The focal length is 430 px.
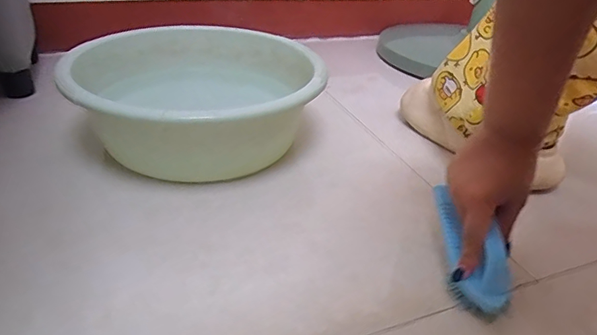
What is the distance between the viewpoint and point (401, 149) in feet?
2.10

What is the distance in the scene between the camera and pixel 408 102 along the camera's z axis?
69.2 cm

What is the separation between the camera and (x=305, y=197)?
0.53 metres

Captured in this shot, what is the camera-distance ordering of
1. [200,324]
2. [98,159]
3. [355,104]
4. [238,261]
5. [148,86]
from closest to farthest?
[200,324] < [238,261] < [98,159] < [148,86] < [355,104]

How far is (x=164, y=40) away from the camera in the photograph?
68.2cm

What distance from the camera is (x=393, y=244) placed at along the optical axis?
18.17 inches

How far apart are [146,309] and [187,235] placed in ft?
0.34

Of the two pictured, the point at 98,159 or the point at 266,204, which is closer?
the point at 266,204

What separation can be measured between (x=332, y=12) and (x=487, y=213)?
788 millimetres

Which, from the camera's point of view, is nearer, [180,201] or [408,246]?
[408,246]

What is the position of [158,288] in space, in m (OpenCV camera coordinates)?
(-0.128, 0.111, 0.388)

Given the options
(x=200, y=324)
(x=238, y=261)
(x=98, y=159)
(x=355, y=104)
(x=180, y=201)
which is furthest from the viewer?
(x=355, y=104)

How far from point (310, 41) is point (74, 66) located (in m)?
0.59

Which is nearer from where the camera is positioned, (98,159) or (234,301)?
(234,301)

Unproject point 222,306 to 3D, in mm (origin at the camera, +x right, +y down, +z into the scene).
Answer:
(-66, 123, 375)

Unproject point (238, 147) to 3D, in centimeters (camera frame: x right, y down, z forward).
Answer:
(-7.0, -2.4, 50.1)

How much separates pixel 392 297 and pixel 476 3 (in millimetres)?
776

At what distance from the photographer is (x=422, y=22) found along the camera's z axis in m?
1.14

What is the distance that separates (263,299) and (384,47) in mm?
795

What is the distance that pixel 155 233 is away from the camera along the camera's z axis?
0.46m

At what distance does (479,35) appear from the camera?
57.6 cm

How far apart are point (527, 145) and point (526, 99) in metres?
0.04

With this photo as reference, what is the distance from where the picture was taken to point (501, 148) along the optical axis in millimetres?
378
